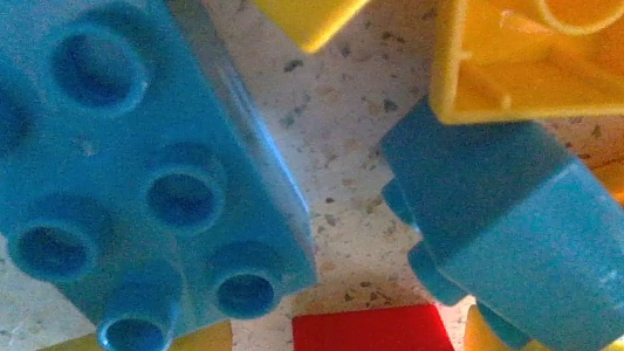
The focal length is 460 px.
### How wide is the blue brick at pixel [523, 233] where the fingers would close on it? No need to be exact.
Approx. 4 cm.

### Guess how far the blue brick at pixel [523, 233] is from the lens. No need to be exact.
Approx. 5 cm.

